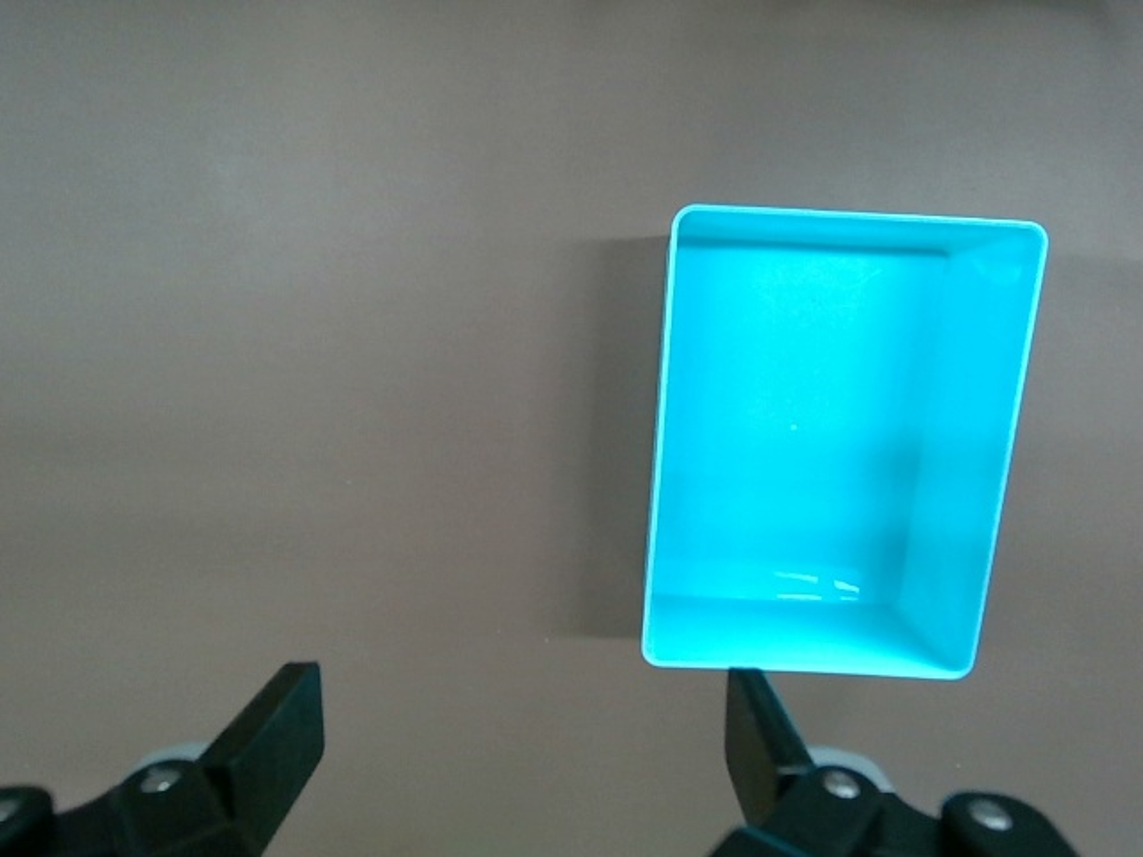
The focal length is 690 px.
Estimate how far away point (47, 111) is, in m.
0.530
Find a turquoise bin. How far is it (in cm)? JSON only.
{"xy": [843, 366], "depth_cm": 55.4}
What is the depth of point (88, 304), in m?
0.557
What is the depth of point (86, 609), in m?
0.605
